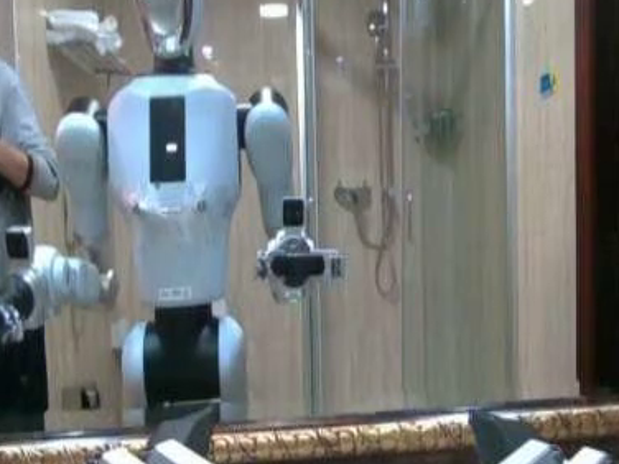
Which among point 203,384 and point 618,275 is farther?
point 618,275

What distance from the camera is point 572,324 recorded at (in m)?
1.707

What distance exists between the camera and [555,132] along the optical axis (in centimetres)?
181.3

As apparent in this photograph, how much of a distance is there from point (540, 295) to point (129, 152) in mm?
1481

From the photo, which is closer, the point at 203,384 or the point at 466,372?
the point at 203,384

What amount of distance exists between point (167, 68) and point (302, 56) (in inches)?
69.79

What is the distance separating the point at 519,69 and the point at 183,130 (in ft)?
4.907

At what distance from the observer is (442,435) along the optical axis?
48.8 centimetres

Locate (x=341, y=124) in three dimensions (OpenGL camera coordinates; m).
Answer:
(0.169, 0.435, -2.838)

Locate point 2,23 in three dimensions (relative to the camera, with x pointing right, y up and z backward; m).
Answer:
(-1.065, 0.542, -1.847)

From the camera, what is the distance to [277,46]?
281.3cm

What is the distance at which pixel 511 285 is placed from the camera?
2.119 metres

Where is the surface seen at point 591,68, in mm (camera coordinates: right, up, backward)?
(843, 368, -1578)

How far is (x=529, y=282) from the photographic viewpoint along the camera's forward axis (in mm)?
1973

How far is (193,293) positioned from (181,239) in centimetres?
8.8

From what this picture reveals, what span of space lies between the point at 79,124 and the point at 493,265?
5.740ft

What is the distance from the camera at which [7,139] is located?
149.9 centimetres

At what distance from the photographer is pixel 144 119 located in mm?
1071

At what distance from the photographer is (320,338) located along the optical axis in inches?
111.38

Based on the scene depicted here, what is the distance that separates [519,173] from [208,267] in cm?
142.5

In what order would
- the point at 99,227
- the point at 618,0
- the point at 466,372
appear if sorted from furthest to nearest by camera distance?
the point at 466,372 → the point at 618,0 → the point at 99,227

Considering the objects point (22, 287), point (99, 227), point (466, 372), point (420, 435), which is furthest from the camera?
point (466, 372)

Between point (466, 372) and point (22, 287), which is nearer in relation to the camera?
point (22, 287)
